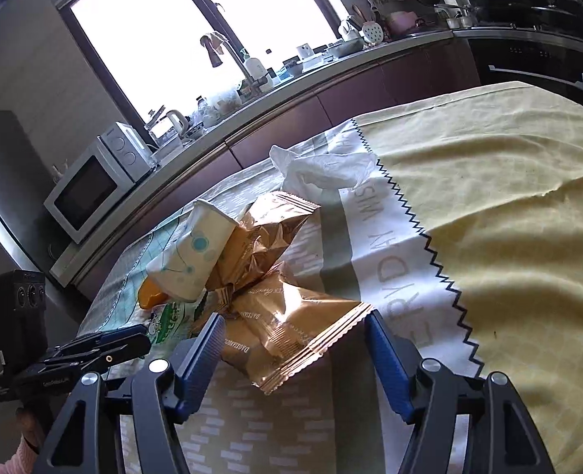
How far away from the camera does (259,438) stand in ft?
0.341

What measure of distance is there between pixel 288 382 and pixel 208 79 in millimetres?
1450

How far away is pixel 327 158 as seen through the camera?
216 mm

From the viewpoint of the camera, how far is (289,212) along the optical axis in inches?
7.09

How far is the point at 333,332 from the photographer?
104mm

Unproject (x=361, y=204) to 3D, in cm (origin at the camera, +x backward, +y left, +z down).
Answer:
(-21.2, -6.0, -2.8)

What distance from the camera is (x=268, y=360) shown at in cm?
10.5

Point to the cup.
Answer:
(192, 260)

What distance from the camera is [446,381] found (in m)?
0.060

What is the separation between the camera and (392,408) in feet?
0.227

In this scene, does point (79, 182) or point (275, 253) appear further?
point (79, 182)

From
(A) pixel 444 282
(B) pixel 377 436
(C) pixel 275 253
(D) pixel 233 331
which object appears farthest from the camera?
(C) pixel 275 253

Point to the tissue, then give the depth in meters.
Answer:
(320, 170), 0.217 meters

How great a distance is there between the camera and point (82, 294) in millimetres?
675

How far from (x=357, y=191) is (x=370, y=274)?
4.06 inches

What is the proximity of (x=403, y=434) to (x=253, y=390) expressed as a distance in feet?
0.291

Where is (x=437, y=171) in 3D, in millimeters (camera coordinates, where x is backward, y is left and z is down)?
(-192, -128, -59)

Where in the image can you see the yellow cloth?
(518,215)

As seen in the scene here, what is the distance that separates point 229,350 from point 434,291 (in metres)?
0.113

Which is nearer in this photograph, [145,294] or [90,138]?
[145,294]
